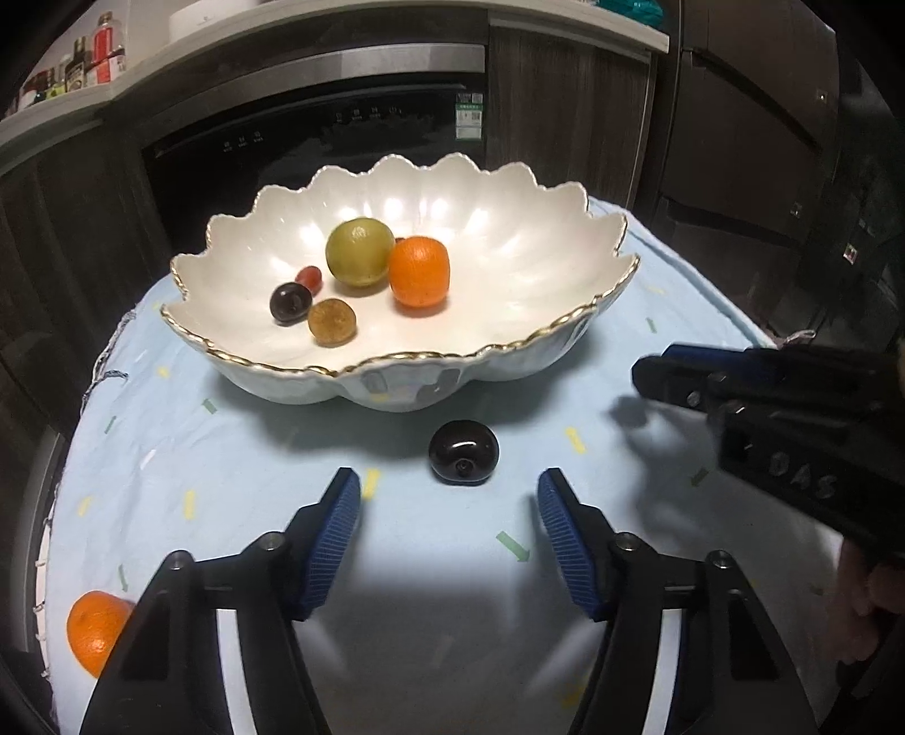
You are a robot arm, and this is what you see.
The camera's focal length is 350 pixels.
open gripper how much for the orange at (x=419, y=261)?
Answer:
The orange at (x=419, y=261) has a width of 0.034 m.
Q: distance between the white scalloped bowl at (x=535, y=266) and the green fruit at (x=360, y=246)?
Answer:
Going straight from the white scalloped bowl at (x=535, y=266) to the green fruit at (x=360, y=246) covers 0.120 m.
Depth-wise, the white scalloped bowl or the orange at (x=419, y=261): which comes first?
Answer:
For the white scalloped bowl versus the orange at (x=419, y=261), closer to the camera is the orange.
